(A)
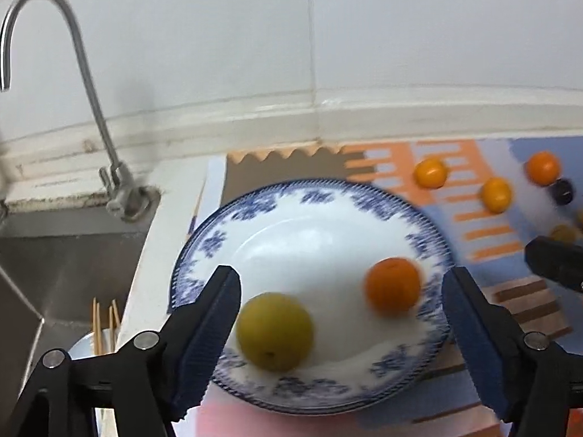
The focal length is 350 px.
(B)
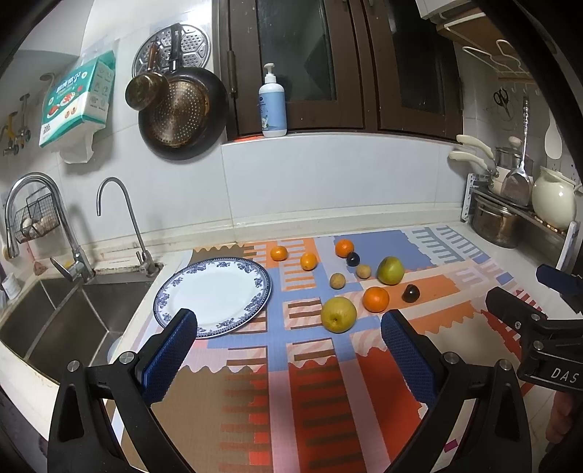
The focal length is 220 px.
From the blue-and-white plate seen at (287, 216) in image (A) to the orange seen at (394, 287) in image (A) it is 0.13 meters.
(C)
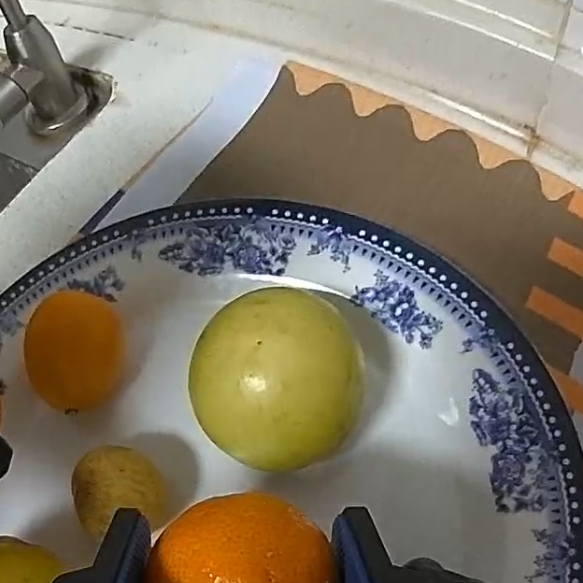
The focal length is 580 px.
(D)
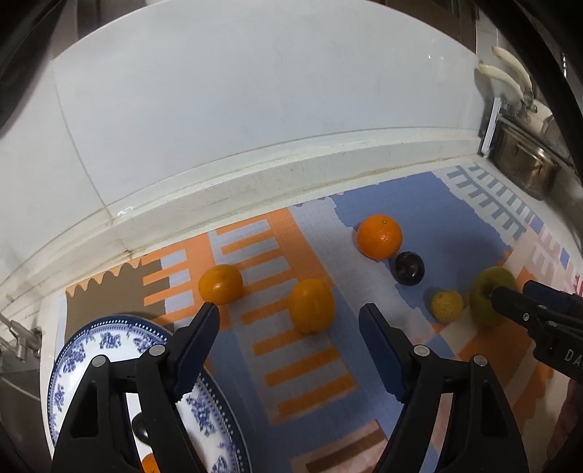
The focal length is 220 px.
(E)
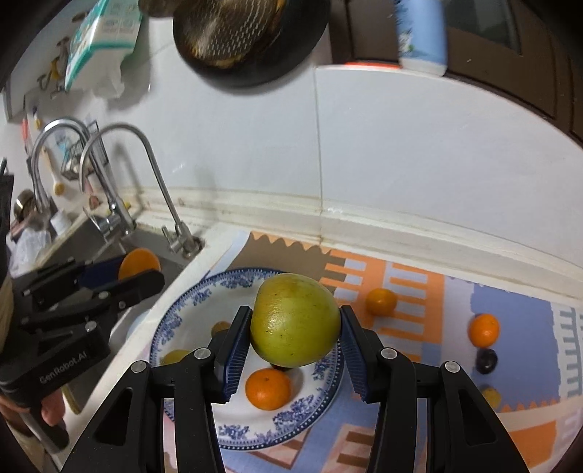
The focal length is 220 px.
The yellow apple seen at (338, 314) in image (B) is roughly 0.05 meters across.
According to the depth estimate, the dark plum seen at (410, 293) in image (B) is 0.31 meters from the camera.
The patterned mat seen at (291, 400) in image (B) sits 0.20 meters from the camera.
